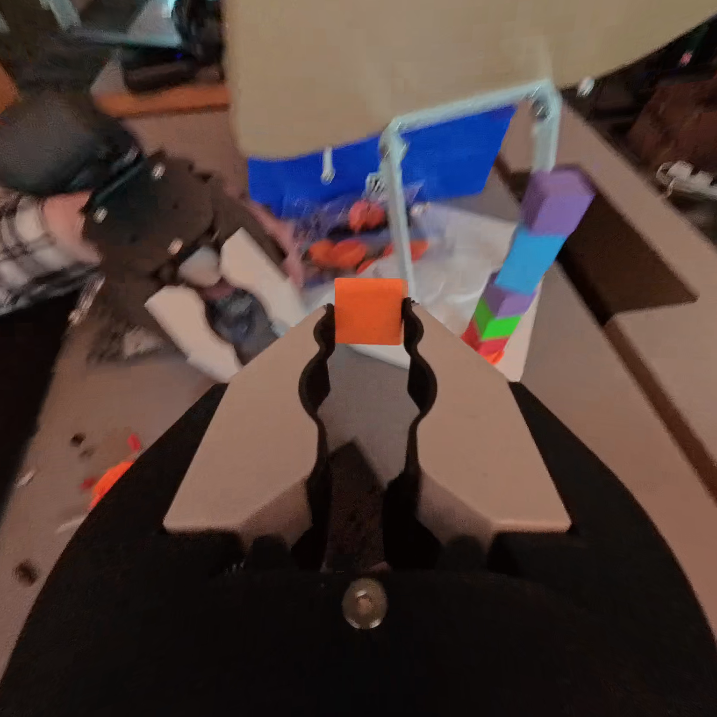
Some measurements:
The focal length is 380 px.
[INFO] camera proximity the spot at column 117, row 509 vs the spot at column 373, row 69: the spot at column 117, row 509
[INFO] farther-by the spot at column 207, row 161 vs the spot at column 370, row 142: 0.148 metres
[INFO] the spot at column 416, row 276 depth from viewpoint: 0.338 metres
